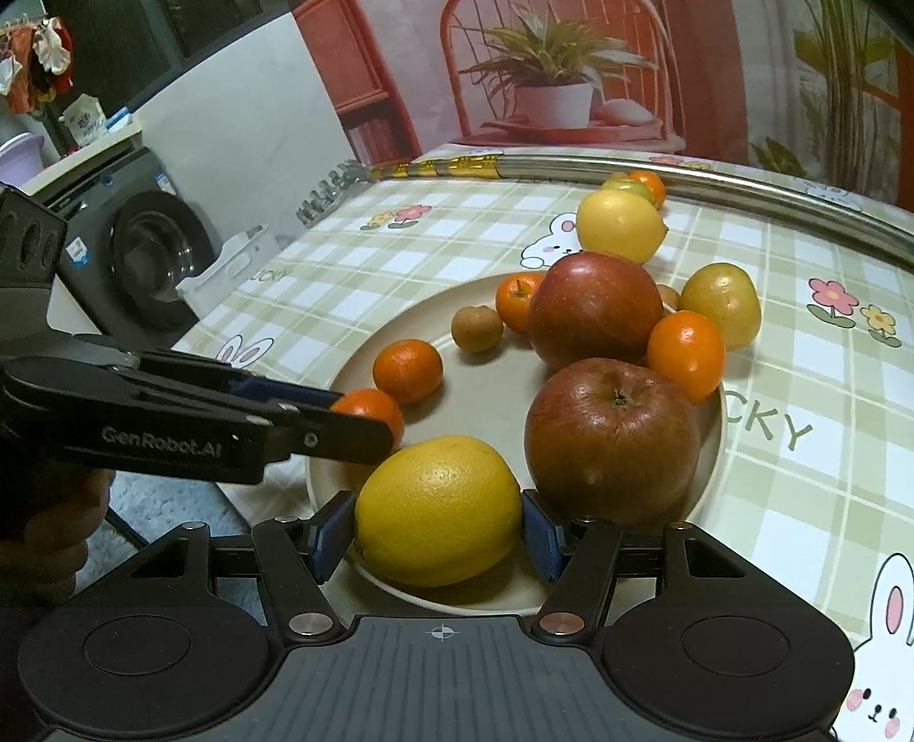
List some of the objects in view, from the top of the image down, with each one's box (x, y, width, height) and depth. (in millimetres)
- black washing machine: [49, 148, 167, 200]; 1055 mm
- small orange tangerine: [628, 170, 39, 39]; 298 mm
- yellow-green round fruit: [602, 178, 54, 30]; 273 mm
- red apple: [528, 252, 136, 117]; 177 mm
- yellow-green round fruit: [678, 263, 83, 87]; 174 mm
- small orange tangerine: [495, 272, 50, 61]; 233 mm
- beige plate: [307, 275, 418, 341]; 226 mm
- brown longan fruit: [451, 306, 53, 47]; 237 mm
- small orange tangerine: [647, 310, 79, 94]; 150 mm
- small orange tangerine: [372, 338, 71, 67]; 220 mm
- red apple: [524, 358, 177, 170]; 124 mm
- small orange tangerine: [331, 388, 74, 61]; 191 mm

